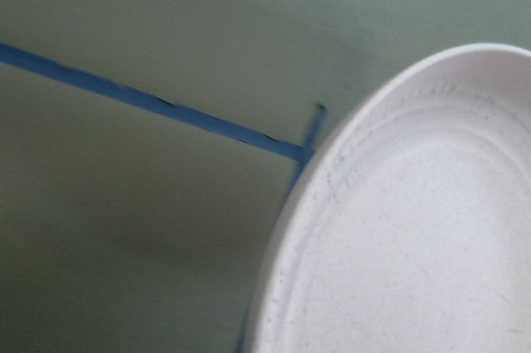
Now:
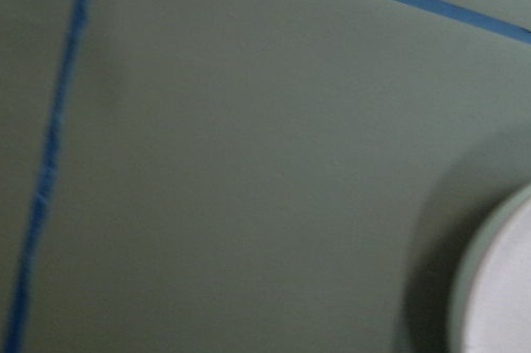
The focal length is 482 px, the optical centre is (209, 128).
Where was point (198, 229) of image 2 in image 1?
out of view
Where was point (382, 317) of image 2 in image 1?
out of view
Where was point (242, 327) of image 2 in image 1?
out of view
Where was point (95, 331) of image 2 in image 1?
out of view
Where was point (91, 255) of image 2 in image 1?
out of view
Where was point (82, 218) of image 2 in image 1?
out of view
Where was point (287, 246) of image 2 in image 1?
out of view
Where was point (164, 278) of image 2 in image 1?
out of view
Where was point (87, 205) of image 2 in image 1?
out of view
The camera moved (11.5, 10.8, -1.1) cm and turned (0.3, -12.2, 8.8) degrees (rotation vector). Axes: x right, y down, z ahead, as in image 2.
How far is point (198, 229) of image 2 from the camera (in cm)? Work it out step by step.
Same point in image 1: out of view, so can't triangulate
Depth ≈ 29.9 cm
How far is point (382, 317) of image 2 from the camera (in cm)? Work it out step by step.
Same point in image 1: out of view, so can't triangulate
Depth ≈ 31.8 cm
